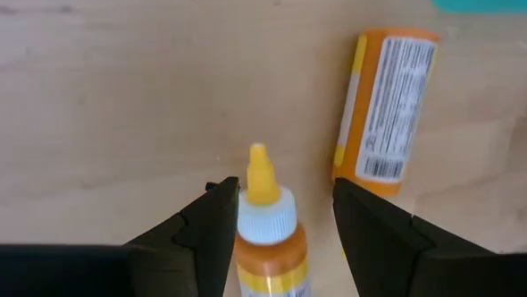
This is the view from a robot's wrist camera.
Question: Specify the displacement of the fingertips to the orange bottle seen at (395,55), resolved along the gripper's left-right, up-down and forward-back axes.
Answer: right: 4.8 cm, up: 4.7 cm, forward: 3.0 cm

